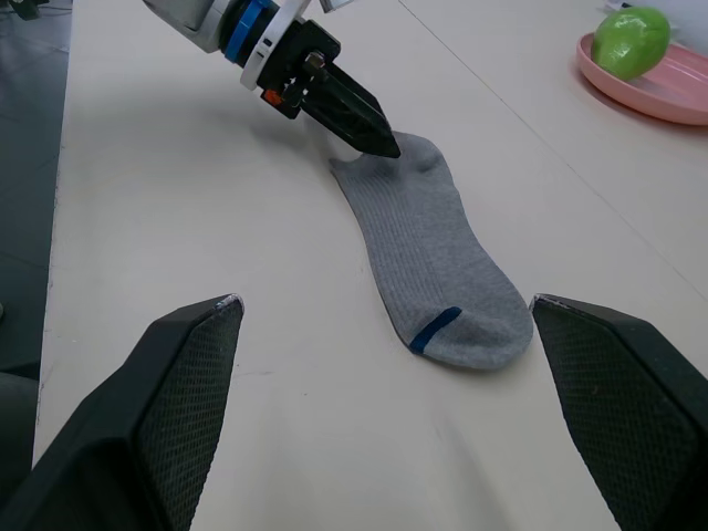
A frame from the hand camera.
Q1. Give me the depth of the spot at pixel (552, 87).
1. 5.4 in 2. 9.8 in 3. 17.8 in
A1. 3

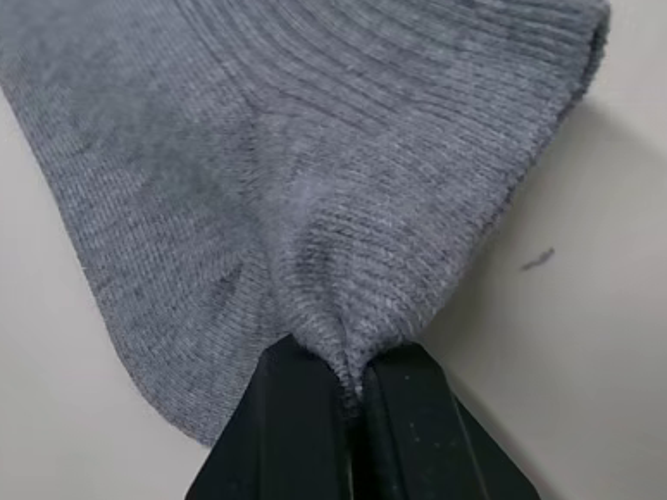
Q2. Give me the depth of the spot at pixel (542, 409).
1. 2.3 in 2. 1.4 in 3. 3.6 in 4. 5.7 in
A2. 3

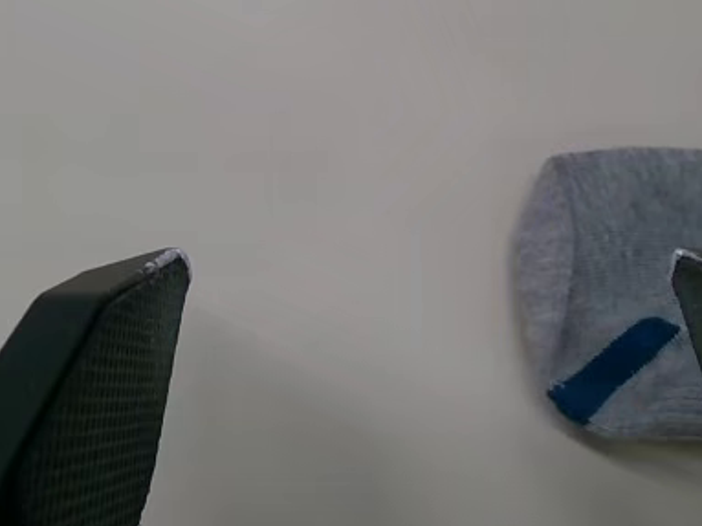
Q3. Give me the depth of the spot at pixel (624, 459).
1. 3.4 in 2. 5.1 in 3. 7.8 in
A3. 2

